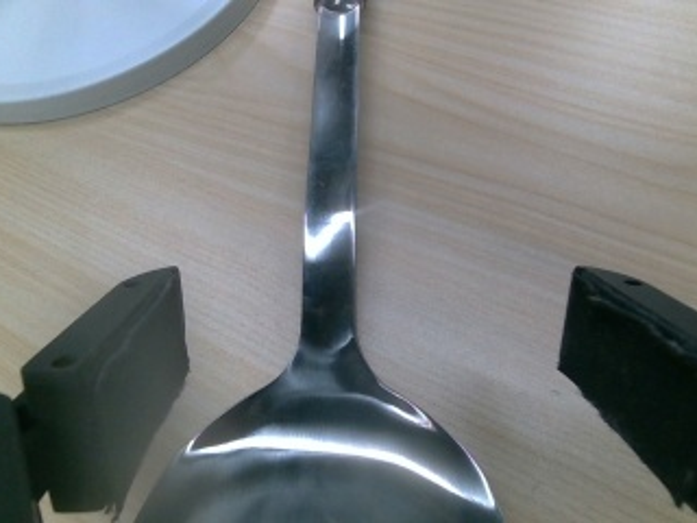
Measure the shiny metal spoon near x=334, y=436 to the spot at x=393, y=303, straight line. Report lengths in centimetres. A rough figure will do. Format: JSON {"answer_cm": 5}
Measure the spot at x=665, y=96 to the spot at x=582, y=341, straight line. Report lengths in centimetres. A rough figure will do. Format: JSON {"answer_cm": 14}
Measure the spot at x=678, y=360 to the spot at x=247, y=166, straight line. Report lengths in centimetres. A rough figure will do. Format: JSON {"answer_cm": 15}
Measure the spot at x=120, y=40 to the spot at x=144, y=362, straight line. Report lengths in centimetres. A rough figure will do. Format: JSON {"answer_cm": 17}
